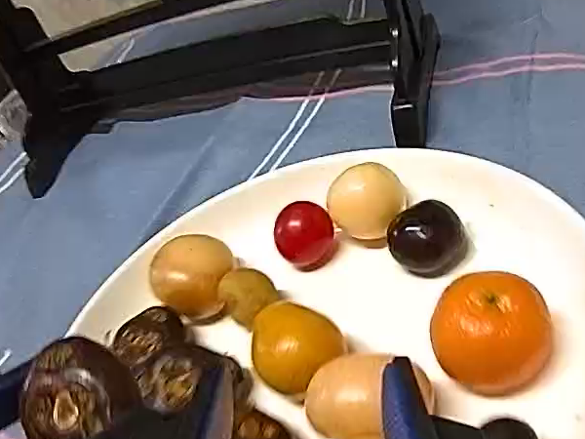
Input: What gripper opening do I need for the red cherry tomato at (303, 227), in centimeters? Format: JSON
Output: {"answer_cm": 3.3}
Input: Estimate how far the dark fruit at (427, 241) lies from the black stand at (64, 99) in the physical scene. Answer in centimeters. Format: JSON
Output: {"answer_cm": 40.6}
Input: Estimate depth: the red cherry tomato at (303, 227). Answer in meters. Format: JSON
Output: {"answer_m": 0.293}
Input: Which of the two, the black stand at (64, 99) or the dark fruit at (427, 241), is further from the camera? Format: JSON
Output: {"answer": "black stand"}
